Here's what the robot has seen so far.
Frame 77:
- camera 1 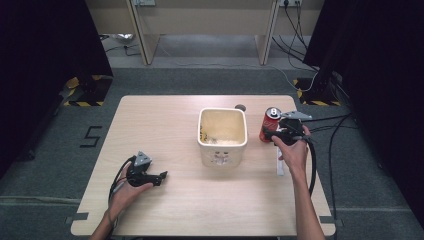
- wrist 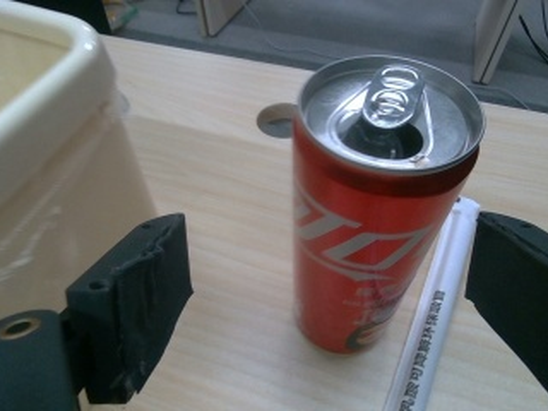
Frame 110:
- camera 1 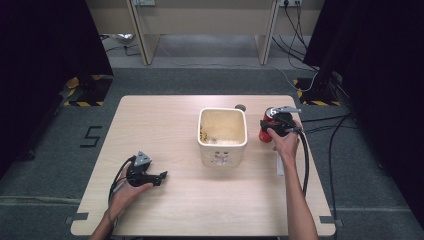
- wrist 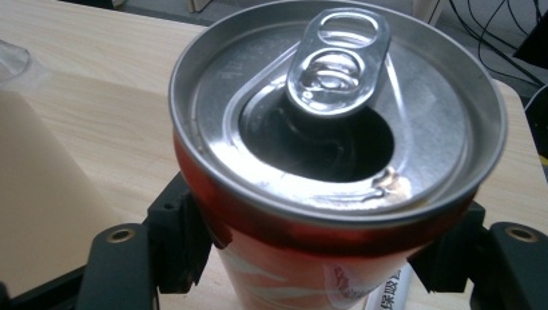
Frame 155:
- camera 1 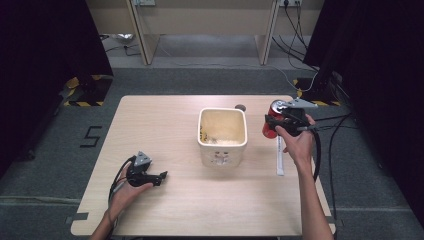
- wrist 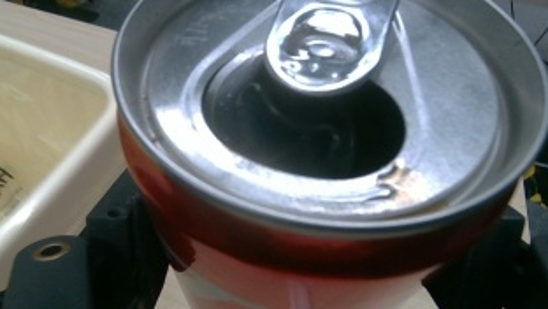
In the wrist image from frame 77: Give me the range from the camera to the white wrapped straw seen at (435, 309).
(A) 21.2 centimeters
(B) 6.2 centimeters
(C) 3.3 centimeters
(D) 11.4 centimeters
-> A
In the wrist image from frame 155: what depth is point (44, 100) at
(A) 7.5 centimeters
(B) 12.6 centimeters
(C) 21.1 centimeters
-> C
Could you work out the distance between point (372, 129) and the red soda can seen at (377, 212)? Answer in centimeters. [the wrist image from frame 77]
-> 2.4 centimeters
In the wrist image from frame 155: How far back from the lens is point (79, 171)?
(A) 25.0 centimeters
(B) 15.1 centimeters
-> B
